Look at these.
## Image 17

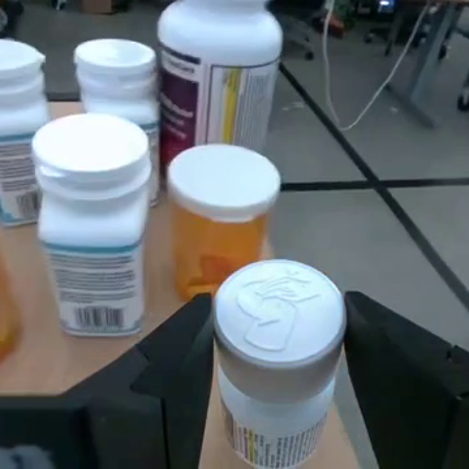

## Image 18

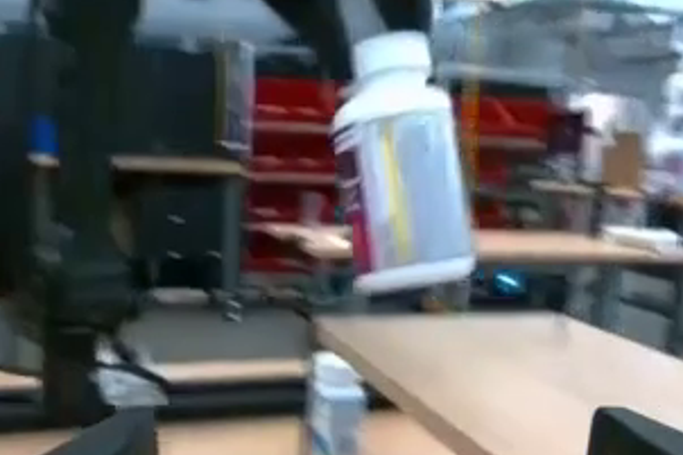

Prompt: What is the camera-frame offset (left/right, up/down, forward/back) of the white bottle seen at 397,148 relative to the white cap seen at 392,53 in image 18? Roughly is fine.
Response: Right by 0.00 m, down by 0.05 m, back by 0.00 m.

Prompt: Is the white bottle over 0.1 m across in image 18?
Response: No.

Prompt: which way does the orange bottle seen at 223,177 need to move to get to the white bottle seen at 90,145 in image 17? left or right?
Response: Left.

